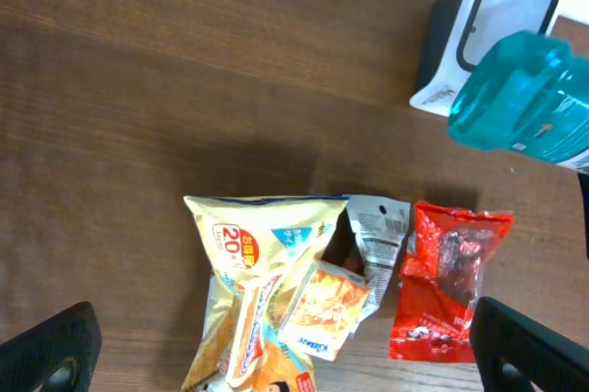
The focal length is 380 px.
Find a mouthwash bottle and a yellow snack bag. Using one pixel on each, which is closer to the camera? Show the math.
Mouthwash bottle: at (549, 105), depth: about 20.9 cm
Yellow snack bag: at (322, 319), depth: about 31.3 cm
Depths: 20.9 < 31.3
Closer to the camera: mouthwash bottle
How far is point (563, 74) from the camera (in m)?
0.20
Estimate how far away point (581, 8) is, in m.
0.41
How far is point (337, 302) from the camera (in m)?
0.31
